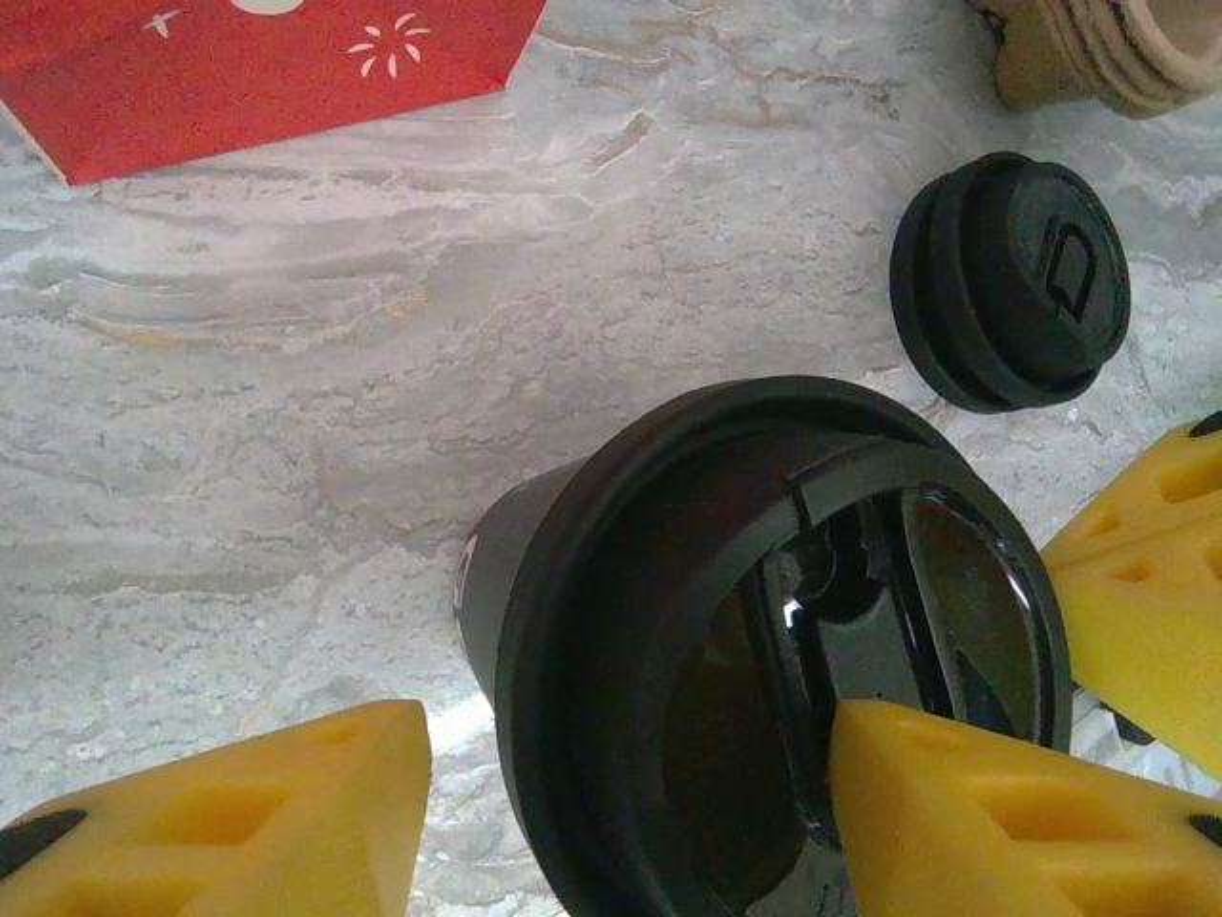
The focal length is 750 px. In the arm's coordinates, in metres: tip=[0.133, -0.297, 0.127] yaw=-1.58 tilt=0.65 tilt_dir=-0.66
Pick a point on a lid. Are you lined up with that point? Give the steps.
Lid: pixel (573, 631)
Going straight down, the gripper lands at: (630, 741)
Gap right in the picture ≈ -0.005 m
Gap up in the picture ≈ 0.013 m
Picture right, in the arm's axes = (cos(yaw), sin(yaw)) = (cos(-1.58), sin(-1.58)) = (-0.009, -1.000)
Picture up, in the arm's axes = (-sin(yaw), cos(yaw)) = (1.000, -0.009)
Move = gap right × picture right + gap up × picture up = -0.005 × (-0.009, -1.000) + 0.013 × (1.000, -0.009) = (0.013, 0.005) m
Goal = tip + move = (0.133, -0.297) + (0.013, 0.005) = (0.146, -0.292) m
Distance to move = √(0.013² + 0.005²) = 0.014 m
Lined up (within 0.02 m)? 0.014 < 0.02, so yes
